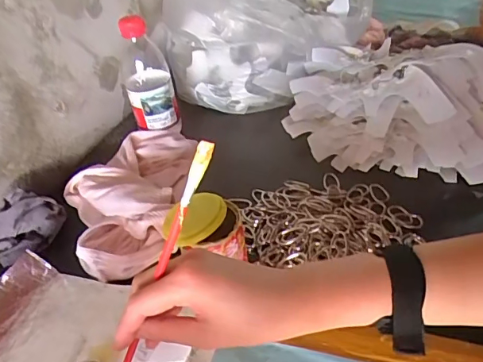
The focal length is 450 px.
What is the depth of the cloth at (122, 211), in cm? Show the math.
Endpoints: (131, 132), (130, 278)
True size ≈ 18.3 cm
Size in pixels = sqrt((131 - 130)^2 + (278 - 132)^2) = 146 px
Distance from the camera = focal length * true size / size in pixels = 450 * 18.3 / 146 = 56.4 cm
